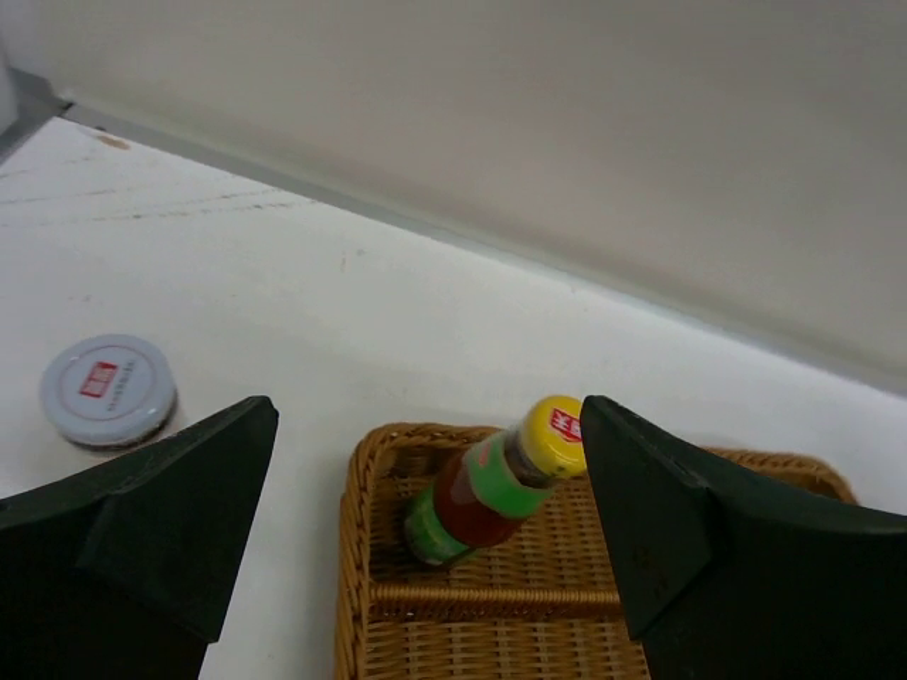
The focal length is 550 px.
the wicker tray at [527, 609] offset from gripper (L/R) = 6cm right
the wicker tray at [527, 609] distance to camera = 34cm
